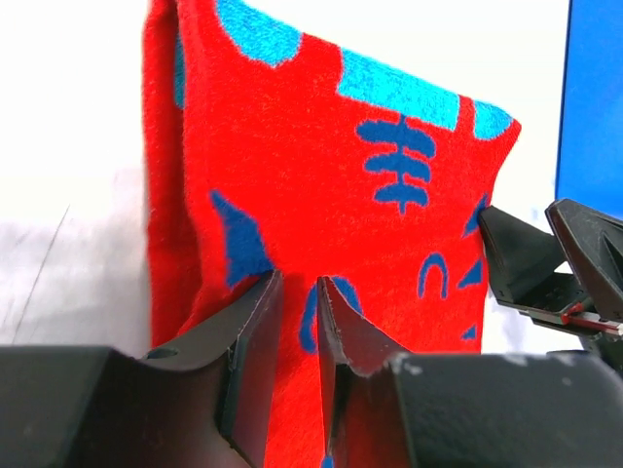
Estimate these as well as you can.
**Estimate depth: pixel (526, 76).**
Pixel (526, 76) sits about 344 millimetres away.

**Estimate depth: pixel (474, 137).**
Pixel (474, 137) sits about 257 millimetres away.

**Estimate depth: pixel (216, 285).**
Pixel (216, 285) sits about 125 millimetres away.

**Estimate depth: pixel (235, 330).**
Pixel (235, 330) sits about 89 millimetres away.

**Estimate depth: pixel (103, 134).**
Pixel (103, 134) sits about 107 millimetres away.

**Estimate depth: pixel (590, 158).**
Pixel (590, 158) sits about 416 millimetres away.

